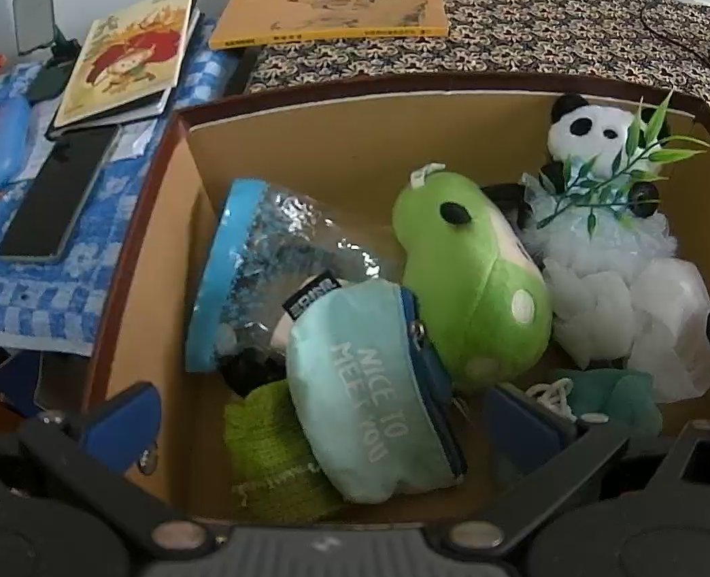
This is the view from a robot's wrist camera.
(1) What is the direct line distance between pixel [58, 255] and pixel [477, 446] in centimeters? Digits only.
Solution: 34.0
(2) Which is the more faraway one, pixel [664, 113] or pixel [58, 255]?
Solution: pixel [58, 255]
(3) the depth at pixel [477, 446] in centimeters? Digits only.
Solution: 25.0
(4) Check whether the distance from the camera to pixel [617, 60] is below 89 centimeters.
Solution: Yes.
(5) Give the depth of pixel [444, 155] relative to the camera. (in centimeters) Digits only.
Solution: 28.8
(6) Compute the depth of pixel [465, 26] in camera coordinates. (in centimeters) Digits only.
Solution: 48.3
